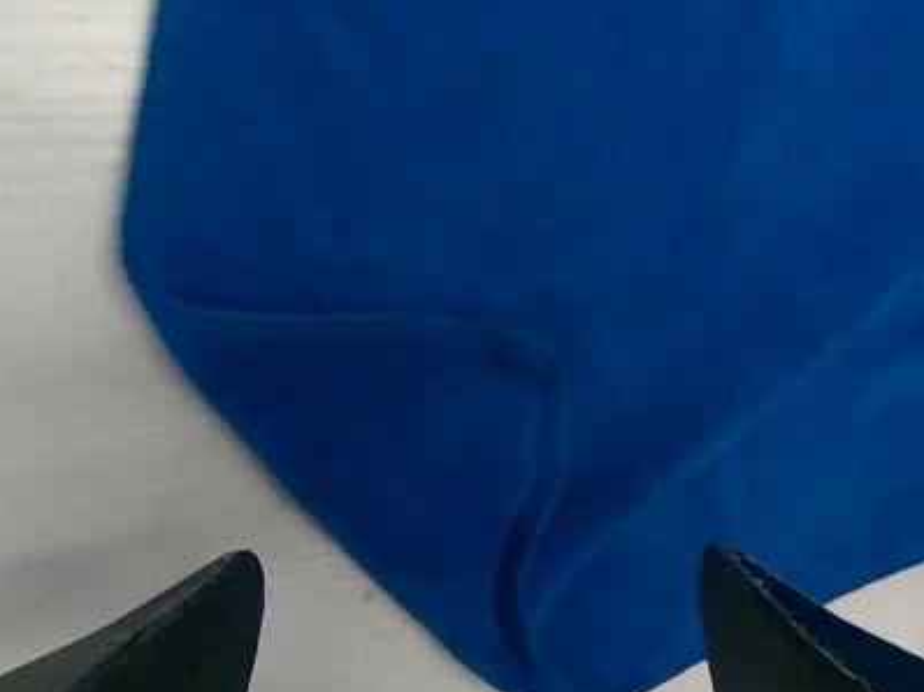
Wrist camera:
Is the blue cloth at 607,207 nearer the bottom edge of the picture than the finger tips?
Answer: no
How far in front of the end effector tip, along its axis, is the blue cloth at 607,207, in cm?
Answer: 11.1 cm
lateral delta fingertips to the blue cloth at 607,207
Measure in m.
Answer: 0.028 m to the right
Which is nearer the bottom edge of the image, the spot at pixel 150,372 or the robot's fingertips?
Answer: the robot's fingertips
